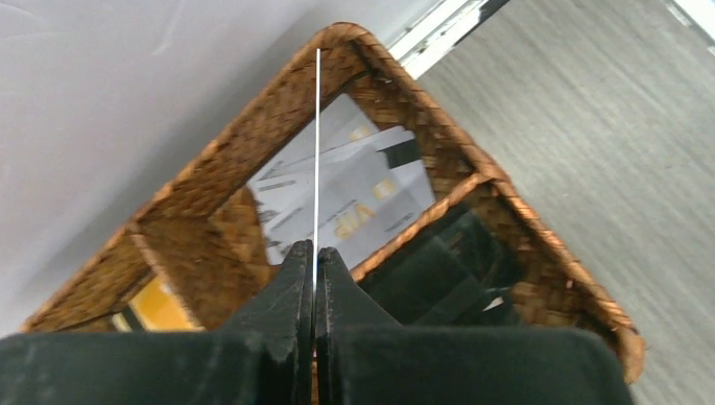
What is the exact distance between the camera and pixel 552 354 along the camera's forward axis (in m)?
0.034

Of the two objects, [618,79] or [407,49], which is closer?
[618,79]

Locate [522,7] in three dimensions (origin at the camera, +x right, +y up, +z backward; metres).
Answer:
(0.093, 0.110, -0.261)

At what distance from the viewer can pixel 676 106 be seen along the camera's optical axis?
246 mm

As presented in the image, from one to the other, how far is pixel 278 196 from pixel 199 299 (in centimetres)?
8.3

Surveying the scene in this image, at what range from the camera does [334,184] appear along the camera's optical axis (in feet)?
0.905

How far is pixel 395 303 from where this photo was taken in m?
0.268

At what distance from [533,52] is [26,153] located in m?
0.254

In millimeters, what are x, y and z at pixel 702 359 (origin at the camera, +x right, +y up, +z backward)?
(178, -81, -243)

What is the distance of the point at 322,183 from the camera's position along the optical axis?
0.277m

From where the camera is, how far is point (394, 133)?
269 millimetres

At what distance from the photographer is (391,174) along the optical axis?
26.9cm

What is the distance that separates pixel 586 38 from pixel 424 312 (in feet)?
0.579

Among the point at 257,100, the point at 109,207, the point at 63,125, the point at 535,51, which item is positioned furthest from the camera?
the point at 535,51

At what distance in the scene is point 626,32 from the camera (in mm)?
251

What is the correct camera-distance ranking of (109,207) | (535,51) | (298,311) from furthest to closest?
(535,51) > (109,207) > (298,311)

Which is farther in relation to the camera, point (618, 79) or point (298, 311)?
point (618, 79)

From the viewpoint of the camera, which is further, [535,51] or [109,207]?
[535,51]

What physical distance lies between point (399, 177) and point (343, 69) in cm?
7.0

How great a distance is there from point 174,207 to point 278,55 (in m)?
0.100

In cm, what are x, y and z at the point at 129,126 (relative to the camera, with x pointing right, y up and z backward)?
(-10.2, 3.4, -19.5)

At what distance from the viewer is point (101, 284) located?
0.261 meters

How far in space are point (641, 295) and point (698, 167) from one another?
2.86 inches
